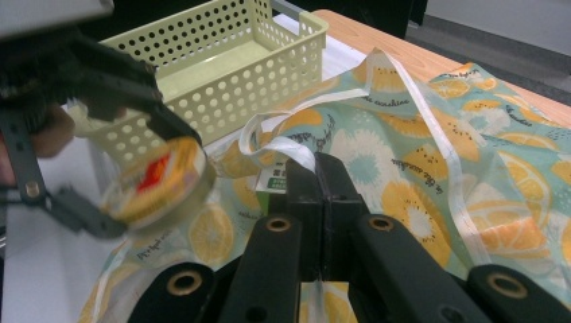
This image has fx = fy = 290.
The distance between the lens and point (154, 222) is 16 centimetres.
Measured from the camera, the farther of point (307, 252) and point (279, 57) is point (279, 57).
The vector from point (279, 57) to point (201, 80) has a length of 17 centimetres.
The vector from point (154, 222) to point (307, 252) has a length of 11 centimetres.
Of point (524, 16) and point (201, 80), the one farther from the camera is point (524, 16).
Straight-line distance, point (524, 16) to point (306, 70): 151 centimetres.
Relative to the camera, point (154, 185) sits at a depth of 17 centimetres.
